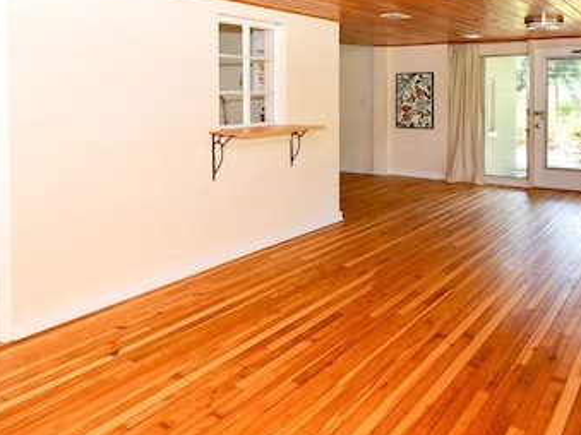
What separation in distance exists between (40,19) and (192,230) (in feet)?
7.05

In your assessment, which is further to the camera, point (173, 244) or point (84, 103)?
point (173, 244)

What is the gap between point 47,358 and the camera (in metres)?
3.60

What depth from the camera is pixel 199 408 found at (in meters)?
3.11

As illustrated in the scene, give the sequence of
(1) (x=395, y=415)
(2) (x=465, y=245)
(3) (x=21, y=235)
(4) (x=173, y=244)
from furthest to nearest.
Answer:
1. (2) (x=465, y=245)
2. (4) (x=173, y=244)
3. (3) (x=21, y=235)
4. (1) (x=395, y=415)

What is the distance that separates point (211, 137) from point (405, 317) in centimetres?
219

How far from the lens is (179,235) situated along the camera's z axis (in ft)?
16.9

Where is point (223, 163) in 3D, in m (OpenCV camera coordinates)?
(-0.59, -0.48, 5.58)

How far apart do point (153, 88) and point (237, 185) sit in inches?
54.9

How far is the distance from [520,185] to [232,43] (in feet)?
20.6

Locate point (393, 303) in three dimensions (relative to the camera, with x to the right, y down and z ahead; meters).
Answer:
(0.72, 0.61, 4.67)

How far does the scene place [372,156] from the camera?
463 inches

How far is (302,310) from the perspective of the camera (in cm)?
451

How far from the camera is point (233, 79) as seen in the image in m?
5.94

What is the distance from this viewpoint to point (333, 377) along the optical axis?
3.48 m

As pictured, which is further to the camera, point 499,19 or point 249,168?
point 499,19

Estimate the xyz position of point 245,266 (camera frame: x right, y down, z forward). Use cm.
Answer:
(-40, 42, 560)

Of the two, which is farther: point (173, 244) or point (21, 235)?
point (173, 244)

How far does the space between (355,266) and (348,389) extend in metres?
2.37

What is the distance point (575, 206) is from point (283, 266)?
4.92 meters

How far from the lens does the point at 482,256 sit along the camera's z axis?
19.9 feet

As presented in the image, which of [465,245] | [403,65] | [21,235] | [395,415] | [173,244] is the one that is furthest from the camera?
[403,65]

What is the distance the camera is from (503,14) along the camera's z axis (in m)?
6.85
